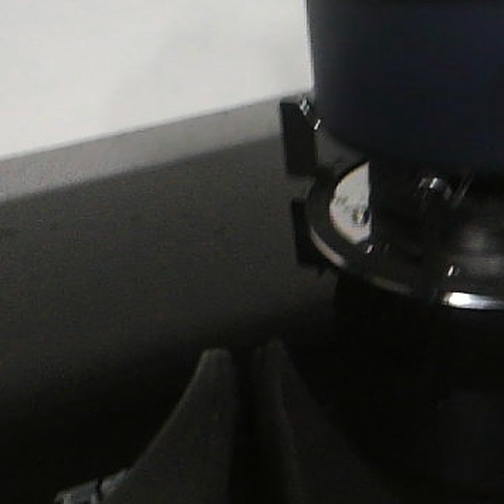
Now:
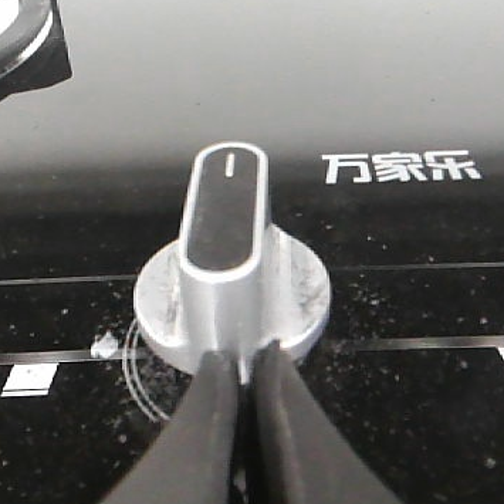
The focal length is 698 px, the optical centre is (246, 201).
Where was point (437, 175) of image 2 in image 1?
hidden
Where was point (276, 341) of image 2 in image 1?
out of view
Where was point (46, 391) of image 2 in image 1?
out of view
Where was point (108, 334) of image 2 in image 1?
out of view
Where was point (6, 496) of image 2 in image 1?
out of view
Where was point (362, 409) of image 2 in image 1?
out of view
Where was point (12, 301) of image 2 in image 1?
out of view
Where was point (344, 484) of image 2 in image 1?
on the gripper
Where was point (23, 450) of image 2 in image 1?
out of view
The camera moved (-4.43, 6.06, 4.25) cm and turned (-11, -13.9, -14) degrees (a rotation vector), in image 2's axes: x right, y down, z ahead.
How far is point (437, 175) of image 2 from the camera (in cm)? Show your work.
In image 1: hidden, so can't triangulate
Depth ≈ 22.5 cm
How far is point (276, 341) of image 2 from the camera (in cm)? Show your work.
In image 1: out of view, so can't triangulate
Depth ≈ 12.7 cm
